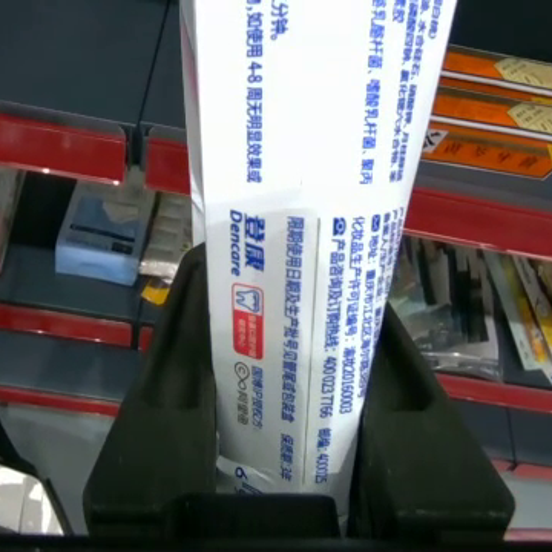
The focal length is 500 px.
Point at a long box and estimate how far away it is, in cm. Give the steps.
Location: (502, 135)
Edges: (499, 172), (512, 100)
Apparent size = sqrt((512 - 499)^2 + (172 - 100)^2) = 73 px
Real size: about 5.3 cm
Depth = focal length * real size / apparent size = 500 * 5.3 / 73 = 36.3 cm
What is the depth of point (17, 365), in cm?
106.7
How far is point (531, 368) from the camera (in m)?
0.768
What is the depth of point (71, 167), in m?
0.377
